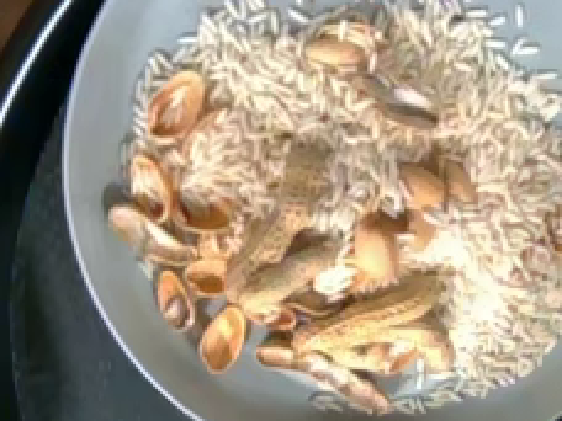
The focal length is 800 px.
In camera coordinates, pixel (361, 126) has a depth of 0.232 m.
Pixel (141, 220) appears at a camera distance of 0.246 m.
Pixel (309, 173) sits 0.226 m from the camera.
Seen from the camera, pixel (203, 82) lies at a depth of 0.240 m.
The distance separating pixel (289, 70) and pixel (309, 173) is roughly 0.033 m.
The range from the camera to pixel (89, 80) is 0.231 m.
